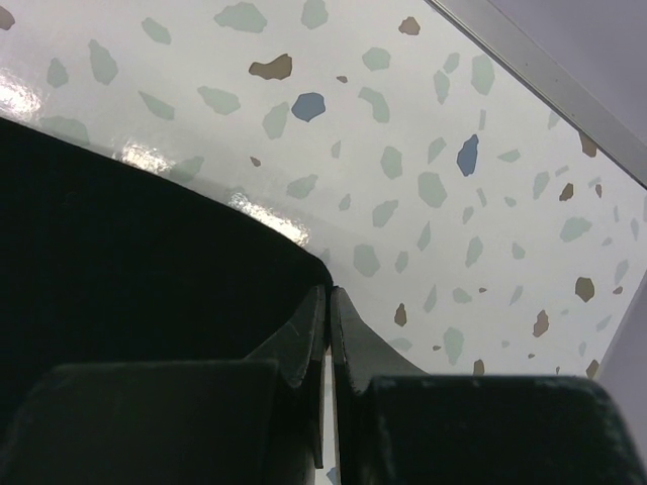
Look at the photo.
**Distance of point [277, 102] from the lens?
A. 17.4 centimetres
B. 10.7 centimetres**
A

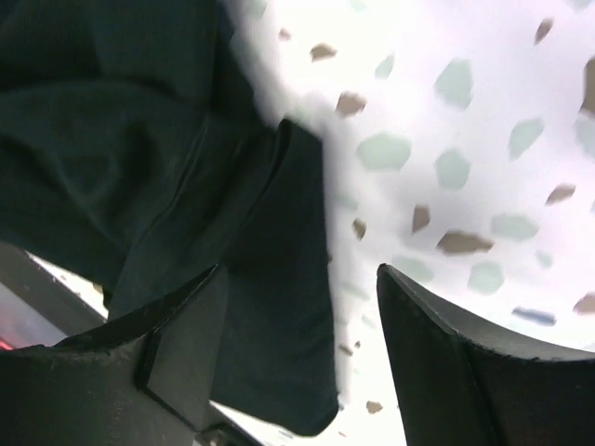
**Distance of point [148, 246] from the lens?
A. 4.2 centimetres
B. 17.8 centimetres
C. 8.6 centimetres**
B

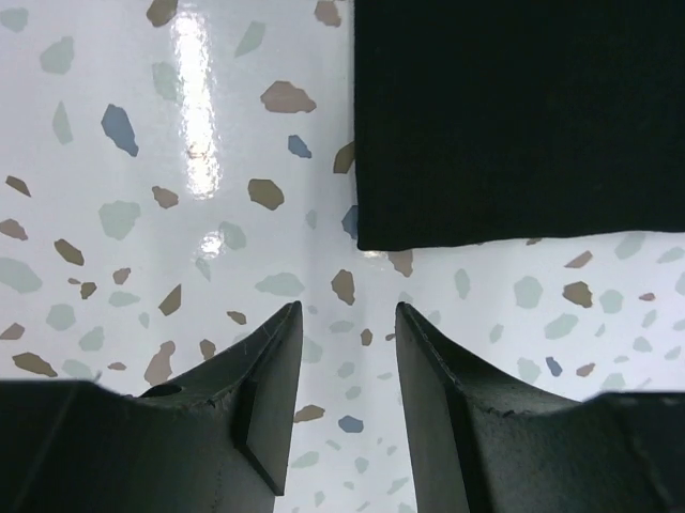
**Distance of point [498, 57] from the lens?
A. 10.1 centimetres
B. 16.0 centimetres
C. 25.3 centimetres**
B

